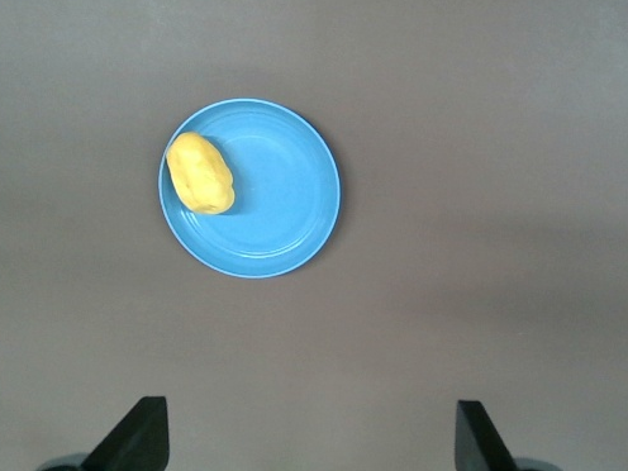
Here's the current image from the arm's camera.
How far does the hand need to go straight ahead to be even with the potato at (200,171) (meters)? 0.348m
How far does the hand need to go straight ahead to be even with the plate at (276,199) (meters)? 0.398m
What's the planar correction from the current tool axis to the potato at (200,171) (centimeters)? left by 13.7cm, up by 8.1cm
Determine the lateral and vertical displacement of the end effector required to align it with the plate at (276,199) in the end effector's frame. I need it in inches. left by 2.6in, up by 2.0in
